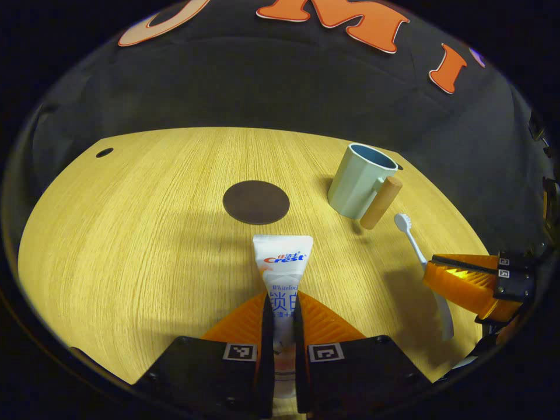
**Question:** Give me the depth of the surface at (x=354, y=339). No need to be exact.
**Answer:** roughly 67 mm

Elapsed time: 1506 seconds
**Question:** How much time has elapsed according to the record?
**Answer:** 1506 seconds

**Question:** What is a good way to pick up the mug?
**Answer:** Grip it by its handle

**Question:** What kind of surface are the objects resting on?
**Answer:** They are on a light wood-grain tabletop.

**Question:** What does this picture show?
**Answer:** A fisheye view shows a gripper at a tube of Crest toothpaste on a table, with a mug, a dark round disc and a toothbrush held by another orange gripper.

